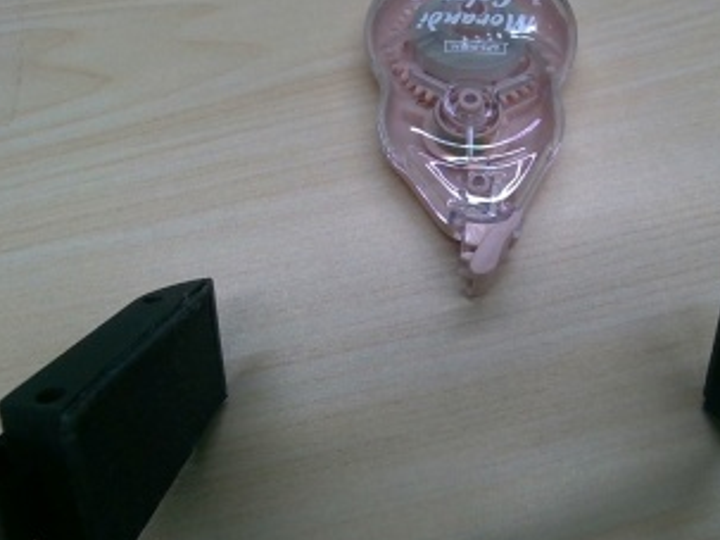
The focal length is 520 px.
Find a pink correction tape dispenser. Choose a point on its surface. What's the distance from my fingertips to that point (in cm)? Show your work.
Where the fingertips would meet: at (462, 310), depth ≈ 11.4 cm
Pink correction tape dispenser: at (471, 48), depth ≈ 11.8 cm
Ahead = object depth - fingertip depth = 11.8 - 11.4 = 0.4 cm
Right of the fingertips ≈ 0.3 cm
Down from the fingertips ≈ -6.0 cm
Distance = √(ahead² + right² + down²) = √(0.4² + 0.3² + (-6.0)²) = 6.0 cm
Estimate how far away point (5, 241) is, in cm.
11.4
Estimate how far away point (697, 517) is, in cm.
8.9
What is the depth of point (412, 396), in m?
0.10
